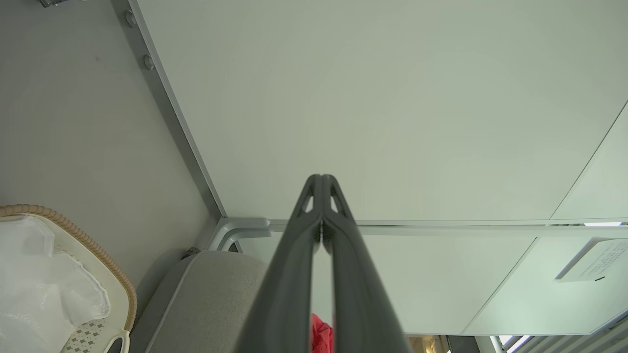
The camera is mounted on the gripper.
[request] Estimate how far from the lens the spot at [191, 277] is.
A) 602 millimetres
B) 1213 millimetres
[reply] A)
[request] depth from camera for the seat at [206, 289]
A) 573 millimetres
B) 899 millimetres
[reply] A)
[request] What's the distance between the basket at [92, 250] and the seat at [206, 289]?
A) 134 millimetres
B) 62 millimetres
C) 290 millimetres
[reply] C)
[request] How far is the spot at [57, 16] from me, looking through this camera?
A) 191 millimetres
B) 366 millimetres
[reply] B)
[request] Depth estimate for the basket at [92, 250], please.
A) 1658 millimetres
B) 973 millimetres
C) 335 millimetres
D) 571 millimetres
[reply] C)
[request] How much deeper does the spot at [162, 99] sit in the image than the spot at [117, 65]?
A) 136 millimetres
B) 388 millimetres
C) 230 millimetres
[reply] A)
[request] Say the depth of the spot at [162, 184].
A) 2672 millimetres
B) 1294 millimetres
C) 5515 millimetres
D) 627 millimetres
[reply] D)
